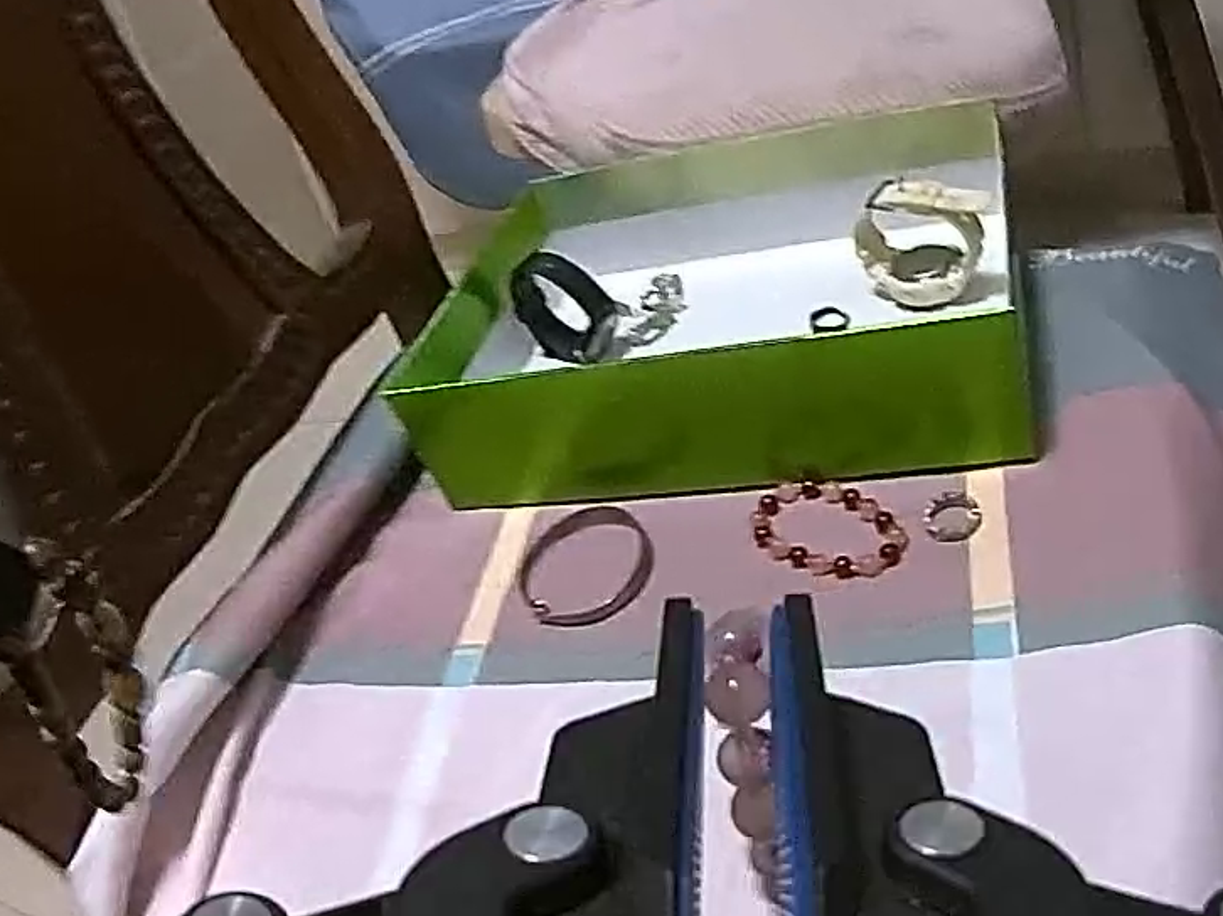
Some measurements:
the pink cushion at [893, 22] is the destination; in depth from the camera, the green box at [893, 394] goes farther
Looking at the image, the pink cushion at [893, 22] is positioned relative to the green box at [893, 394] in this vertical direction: up.
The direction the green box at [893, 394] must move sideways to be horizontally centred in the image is left.
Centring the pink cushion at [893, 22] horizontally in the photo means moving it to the left.
